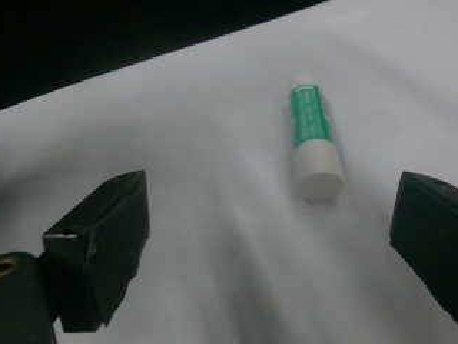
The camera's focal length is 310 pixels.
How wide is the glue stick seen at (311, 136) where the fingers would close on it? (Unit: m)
0.022 m
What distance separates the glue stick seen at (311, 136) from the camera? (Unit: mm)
180 mm
